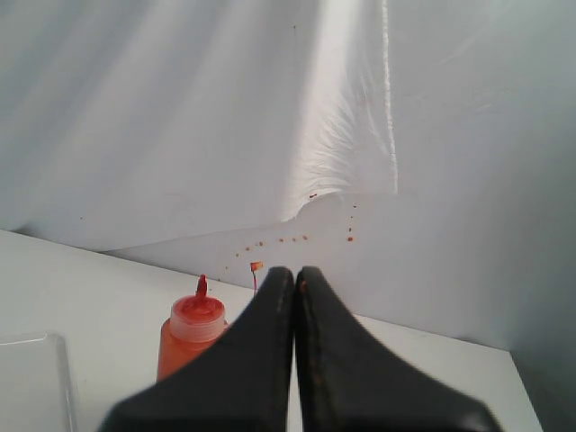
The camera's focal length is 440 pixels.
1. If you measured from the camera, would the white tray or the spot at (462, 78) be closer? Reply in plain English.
The white tray sits closer.
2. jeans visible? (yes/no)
no
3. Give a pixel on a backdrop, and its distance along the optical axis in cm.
(180, 118), 76.8 cm
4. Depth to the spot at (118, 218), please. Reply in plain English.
About 85.8 cm.
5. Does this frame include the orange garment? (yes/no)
no
